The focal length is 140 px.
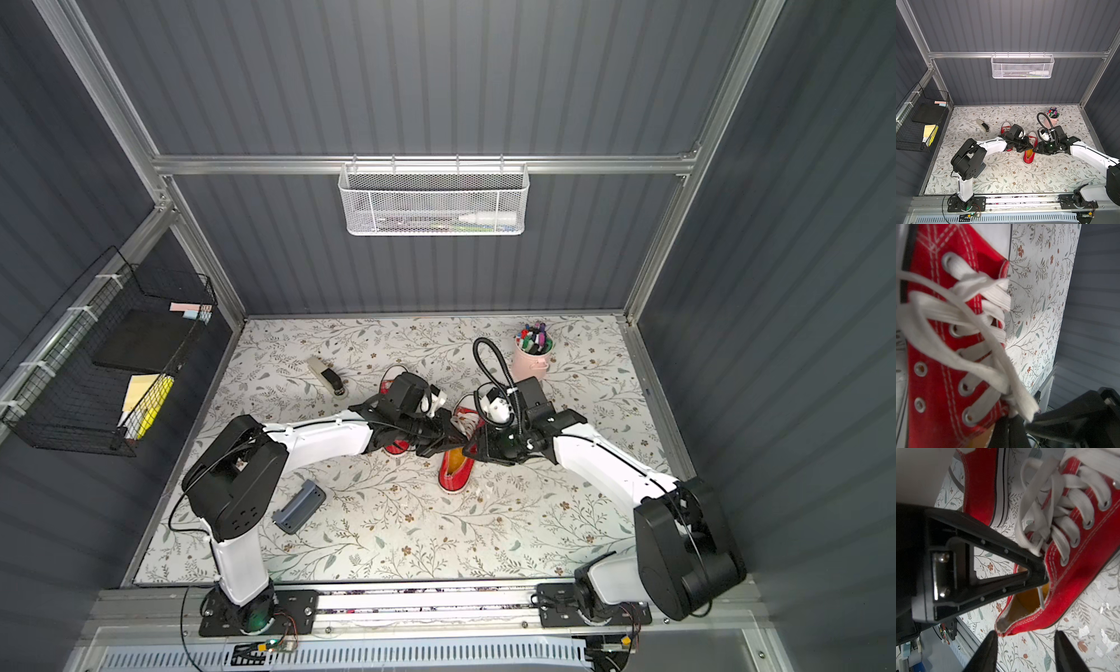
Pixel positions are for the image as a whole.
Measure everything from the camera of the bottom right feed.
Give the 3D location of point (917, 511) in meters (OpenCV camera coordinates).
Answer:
(-0.049, -0.025, 0.086)

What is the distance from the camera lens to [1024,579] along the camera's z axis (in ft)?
0.37

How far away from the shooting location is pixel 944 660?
0.55 metres

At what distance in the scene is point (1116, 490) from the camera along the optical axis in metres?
0.08

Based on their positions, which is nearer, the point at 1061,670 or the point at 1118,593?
the point at 1061,670

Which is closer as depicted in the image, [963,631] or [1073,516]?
[1073,516]

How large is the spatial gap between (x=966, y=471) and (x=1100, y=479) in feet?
0.52

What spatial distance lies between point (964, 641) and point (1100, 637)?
36.0cm

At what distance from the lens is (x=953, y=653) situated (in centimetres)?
47.6

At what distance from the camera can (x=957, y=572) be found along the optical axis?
0.328ft

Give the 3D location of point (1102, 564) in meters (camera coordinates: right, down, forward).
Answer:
(0.080, 0.004, 0.112)

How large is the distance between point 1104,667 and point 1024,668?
5.45 inches

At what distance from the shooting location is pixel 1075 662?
6.4cm

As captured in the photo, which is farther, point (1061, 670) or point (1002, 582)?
point (1002, 582)

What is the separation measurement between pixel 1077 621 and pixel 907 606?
0.17 meters

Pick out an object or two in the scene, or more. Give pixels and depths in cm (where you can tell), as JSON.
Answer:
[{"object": "insole", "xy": [1026, 601]}, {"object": "shoe", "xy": [1105, 556], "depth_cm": 10.5}]

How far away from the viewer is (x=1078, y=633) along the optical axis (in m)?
0.17

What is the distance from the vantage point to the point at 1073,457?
0.09 metres
